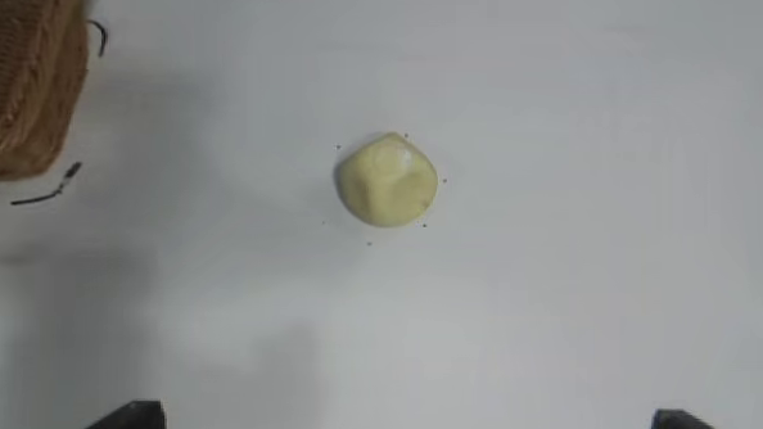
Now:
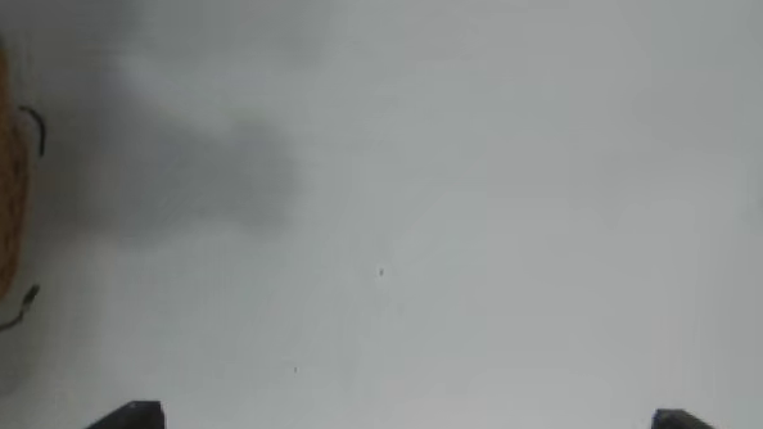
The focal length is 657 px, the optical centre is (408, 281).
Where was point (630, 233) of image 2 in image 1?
[643, 121]
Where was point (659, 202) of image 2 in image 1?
[669, 96]
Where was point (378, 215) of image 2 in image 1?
[401, 106]
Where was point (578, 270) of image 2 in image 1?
[596, 153]
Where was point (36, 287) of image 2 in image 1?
[79, 163]
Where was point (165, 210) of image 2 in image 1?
[202, 101]
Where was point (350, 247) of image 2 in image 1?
[375, 133]
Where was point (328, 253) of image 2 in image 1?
[354, 138]
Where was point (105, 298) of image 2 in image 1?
[140, 174]
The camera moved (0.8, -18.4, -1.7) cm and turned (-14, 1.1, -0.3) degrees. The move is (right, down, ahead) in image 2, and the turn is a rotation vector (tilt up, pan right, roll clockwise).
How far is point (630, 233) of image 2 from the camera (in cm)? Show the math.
Match in image 1: (643, 121)
Lens distortion: small
With the camera's turn undone = (643, 121) rotated by (14, -1.1, 0.3) degrees = (652, -60)
Disparity in y = -60 - 233 = -293 px
Pixels from centre = -60 - 281 = -341 px
Depth = (focal length * move down - pixels from centre * move ahead) / disparity = (657 * (-18.4) - (-341) * (-1.7)) / (-293) = (-12088.8 - 579.7) / (-293) = -12668.5 / (-293) = 43.2 cm
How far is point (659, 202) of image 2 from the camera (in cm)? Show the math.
Match in image 1: (669, 96)
Lens distortion: small
With the camera's turn undone = (669, 96) rotated by (14, -1.1, 0.3) degrees = (683, -90)
Disparity in y = -90 - 202 = -292 px
Pixels from centre = -90 - 281 = -371 px
Depth = (focal length * move down - pixels from centre * move ahead) / disparity = (657 * (-18.4) - (-371) * (-1.7)) / (-292) = (-12088.8 - 630.7) / (-292) = -12719.5 / (-292) = 43.6 cm
